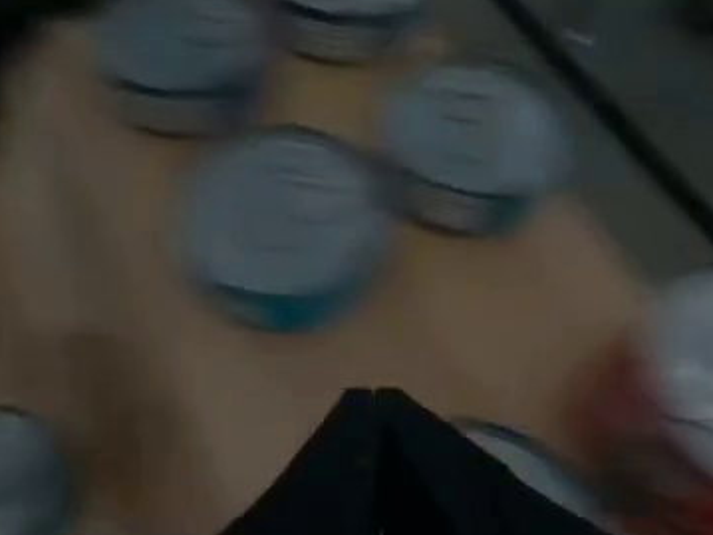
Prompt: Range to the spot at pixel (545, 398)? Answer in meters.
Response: 0.256 m.

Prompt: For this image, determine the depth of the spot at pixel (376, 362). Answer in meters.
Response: 0.259 m.

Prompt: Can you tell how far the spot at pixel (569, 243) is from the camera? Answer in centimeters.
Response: 29.8 cm.

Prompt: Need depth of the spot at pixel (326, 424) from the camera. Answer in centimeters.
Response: 8.9 cm.

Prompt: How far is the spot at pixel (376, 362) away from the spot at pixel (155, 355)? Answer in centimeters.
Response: 20.5 cm.

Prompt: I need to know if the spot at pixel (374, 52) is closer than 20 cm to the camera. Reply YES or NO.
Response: NO.

